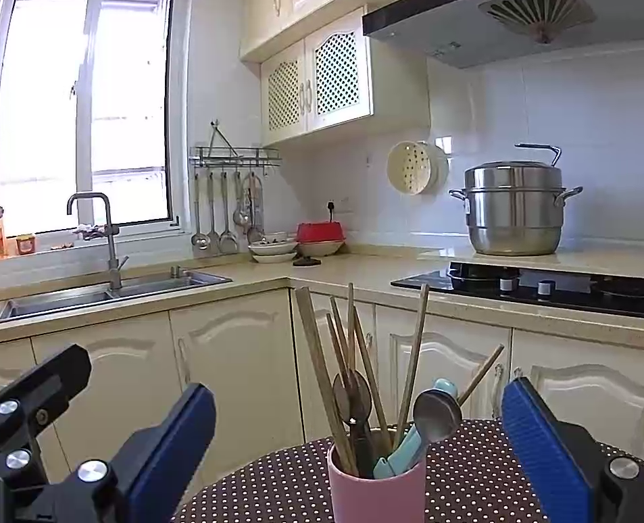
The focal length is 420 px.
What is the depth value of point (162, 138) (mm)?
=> 1749 millimeters.
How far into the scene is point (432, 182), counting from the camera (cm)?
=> 152.3 centimeters.
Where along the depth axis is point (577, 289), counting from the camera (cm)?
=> 85.2 centimeters.
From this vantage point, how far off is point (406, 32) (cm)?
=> 106.7 centimeters.
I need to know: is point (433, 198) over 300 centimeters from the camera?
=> No.
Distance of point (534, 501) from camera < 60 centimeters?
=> Yes.
